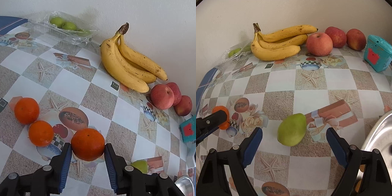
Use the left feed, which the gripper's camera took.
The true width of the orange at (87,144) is 1.4 in.
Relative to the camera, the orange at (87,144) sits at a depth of 4.3 in.
